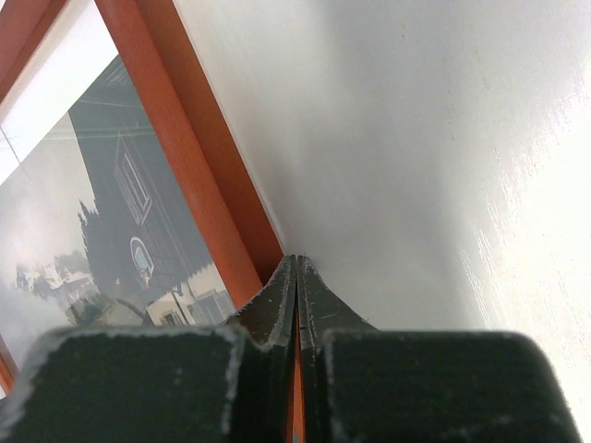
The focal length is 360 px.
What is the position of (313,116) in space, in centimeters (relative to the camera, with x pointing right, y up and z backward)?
(0.4, 4.3, -14.7)

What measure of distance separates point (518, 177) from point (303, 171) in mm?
81

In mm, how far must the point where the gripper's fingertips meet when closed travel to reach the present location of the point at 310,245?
16

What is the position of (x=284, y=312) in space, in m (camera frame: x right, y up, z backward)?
(-0.005, -0.022, -0.087)

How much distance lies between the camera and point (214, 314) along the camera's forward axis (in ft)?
0.688

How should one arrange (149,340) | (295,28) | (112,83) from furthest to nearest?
(112,83) > (295,28) > (149,340)

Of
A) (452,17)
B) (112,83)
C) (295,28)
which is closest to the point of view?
(452,17)

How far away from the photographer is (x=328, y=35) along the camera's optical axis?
13.4 centimetres

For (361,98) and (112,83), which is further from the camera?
(112,83)

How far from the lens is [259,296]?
97mm

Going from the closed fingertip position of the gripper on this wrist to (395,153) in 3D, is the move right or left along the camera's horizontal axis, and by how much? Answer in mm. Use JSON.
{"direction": "right", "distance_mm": 36}

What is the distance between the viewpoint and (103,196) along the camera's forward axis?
0.245m

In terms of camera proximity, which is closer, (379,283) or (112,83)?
(379,283)

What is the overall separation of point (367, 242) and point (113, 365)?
12.6cm

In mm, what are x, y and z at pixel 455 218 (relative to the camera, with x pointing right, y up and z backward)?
(55, 1, -129)

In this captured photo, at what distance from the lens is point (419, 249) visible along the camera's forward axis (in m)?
0.139

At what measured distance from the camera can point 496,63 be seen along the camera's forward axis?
0.363ft

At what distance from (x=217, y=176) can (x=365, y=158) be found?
0.206ft

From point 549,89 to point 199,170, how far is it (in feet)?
0.424

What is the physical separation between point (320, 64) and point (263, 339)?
111mm

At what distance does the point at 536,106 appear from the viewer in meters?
0.108

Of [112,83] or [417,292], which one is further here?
[112,83]

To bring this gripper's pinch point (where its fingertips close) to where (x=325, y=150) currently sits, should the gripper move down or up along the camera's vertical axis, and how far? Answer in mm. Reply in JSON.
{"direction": "up", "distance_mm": 46}

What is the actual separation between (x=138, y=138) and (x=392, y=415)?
0.700 feet

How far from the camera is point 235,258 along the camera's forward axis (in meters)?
0.155

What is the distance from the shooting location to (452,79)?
4.64 inches

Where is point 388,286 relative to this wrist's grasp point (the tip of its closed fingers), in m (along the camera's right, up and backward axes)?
(0.037, -0.010, 0.000)
